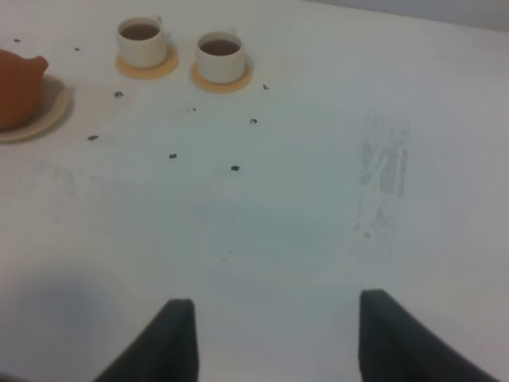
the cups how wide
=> Just about 2.2 in.
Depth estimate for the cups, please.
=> About 21.1 in.
